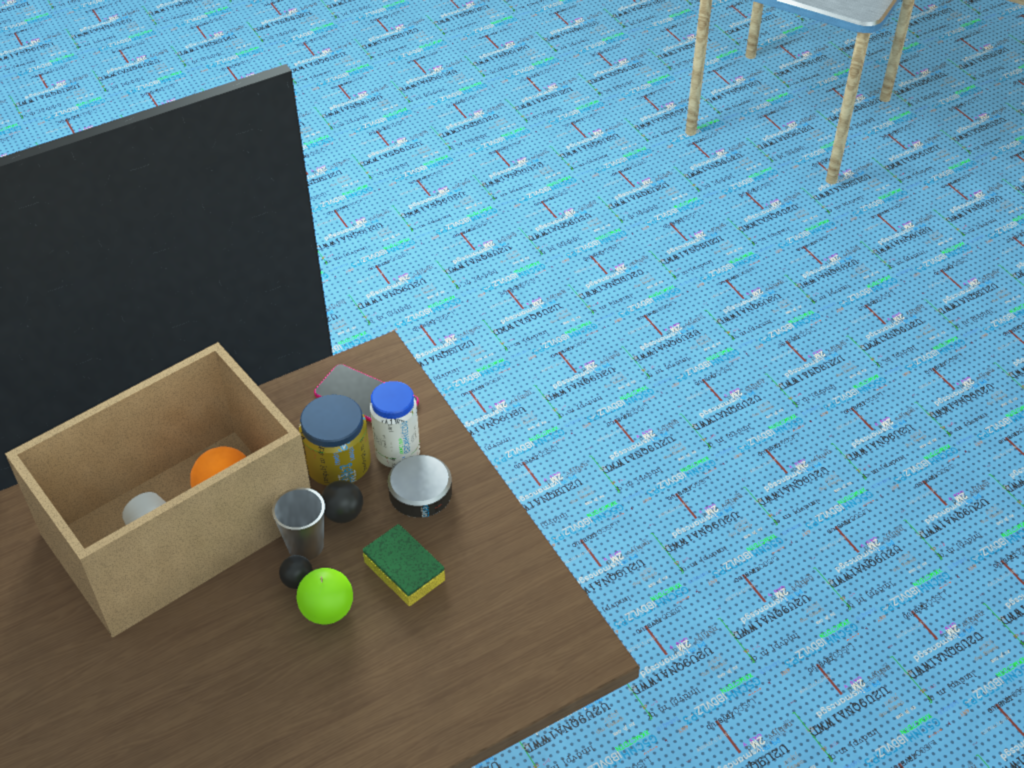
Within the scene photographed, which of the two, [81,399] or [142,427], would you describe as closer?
[142,427]

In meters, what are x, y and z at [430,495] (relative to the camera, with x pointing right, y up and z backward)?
(-0.107, -0.147, -1.818)

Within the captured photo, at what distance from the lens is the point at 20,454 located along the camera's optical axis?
169.6 cm

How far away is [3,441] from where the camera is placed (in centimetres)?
225.1

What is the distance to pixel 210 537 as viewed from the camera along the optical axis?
1.722 metres

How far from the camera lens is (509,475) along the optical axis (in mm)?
2788

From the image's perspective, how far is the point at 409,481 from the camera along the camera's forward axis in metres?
1.833

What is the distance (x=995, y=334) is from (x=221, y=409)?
6.143ft

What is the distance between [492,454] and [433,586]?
3.528ft

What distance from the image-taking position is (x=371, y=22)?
3.847 m

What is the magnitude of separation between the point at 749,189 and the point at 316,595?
201.2cm

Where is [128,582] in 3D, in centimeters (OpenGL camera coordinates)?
(-46.4, -24.0, -167.1)

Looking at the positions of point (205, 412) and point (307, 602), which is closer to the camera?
point (307, 602)

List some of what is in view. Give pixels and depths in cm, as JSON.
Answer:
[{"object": "cup", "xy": [301, 521], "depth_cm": 180.3}]

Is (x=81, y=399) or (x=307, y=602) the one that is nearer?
(x=307, y=602)

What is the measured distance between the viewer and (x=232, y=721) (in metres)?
1.640

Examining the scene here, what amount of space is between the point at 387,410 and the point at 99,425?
36.5 centimetres

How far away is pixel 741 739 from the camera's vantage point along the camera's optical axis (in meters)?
2.402
